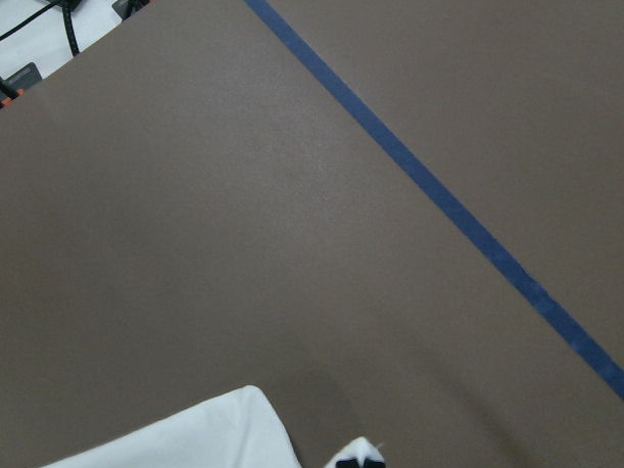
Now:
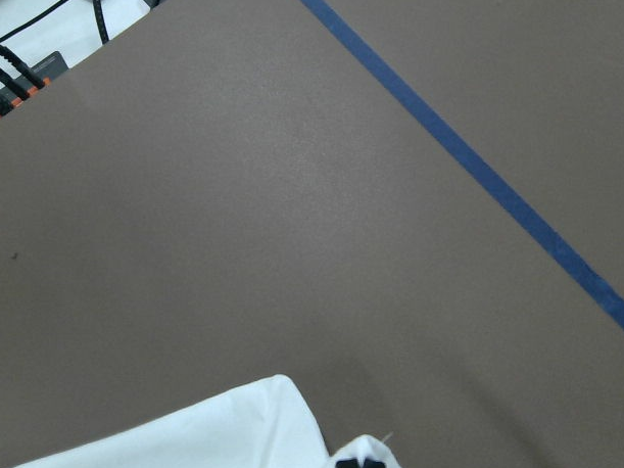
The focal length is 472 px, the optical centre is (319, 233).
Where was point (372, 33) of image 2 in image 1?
[326, 48]
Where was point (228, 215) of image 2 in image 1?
[186, 223]
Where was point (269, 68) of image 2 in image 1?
[228, 82]
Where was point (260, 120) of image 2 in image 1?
[219, 132]
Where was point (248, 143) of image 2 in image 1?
[207, 154]
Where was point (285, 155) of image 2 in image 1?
[242, 166]
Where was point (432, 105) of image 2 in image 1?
[381, 117]
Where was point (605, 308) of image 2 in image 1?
[539, 310]
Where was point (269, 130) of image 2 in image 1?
[227, 141]
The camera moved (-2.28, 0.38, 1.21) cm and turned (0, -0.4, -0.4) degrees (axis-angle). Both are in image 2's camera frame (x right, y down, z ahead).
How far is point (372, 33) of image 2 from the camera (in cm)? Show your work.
In image 1: (326, 48)
Lens distortion: small
Without the rotation = (326, 48) rotated by (0, 0.4, 0.4) degrees = (331, 48)
Shift in x = 331 − 372 = -41 px
Pixels from centre = 331 − 319 = 12 px
Depth = (focal length × move right − pixels from centre × move ahead) ÷ shift = (472 × (-2.28) − 12 × 1.21) ÷ (-41) = (-1076.16 − 14.52) ÷ (-41) = -1090.68 ÷ (-41) = 26.6 cm
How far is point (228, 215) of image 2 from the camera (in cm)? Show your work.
In image 1: (186, 223)
Lens distortion: small
Without the rotation = (186, 223) rotated by (0, 0.4, 0.4) degrees = (190, 222)
Shift in x = 190 − 228 = -38 px
Pixels from centre = 190 − 319 = -129 px
Depth = (focal length × move right − pixels from centre × move ahead) ÷ shift = (472 × (-2.28) − (-129) × 1.21) ÷ (-38) = (-1076.16 − (-156.09)) ÷ (-38) = -920.07 ÷ (-38) = 24.2 cm
